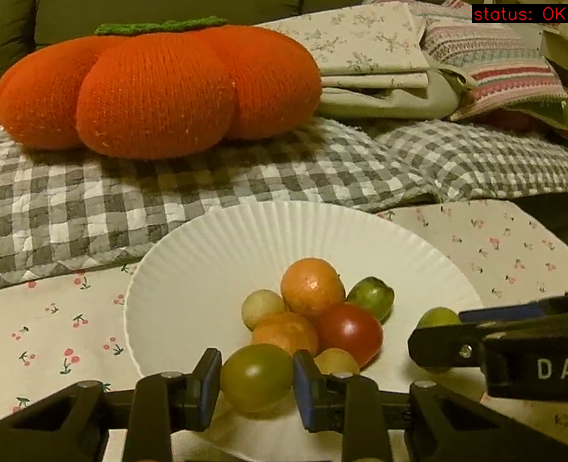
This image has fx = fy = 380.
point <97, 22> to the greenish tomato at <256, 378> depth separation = 48 centimeters.
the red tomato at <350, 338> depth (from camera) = 19 centimeters.
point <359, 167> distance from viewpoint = 38 centimeters.
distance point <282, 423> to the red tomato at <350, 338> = 6 centimeters.
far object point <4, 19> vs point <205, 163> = Point <4, 19>.
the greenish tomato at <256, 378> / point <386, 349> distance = 11 centimeters.
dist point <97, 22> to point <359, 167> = 62 centimeters.
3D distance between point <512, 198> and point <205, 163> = 41 centimeters.
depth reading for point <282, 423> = 15 centimeters.
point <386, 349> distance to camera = 22 centimeters.
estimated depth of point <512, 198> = 46 centimeters.
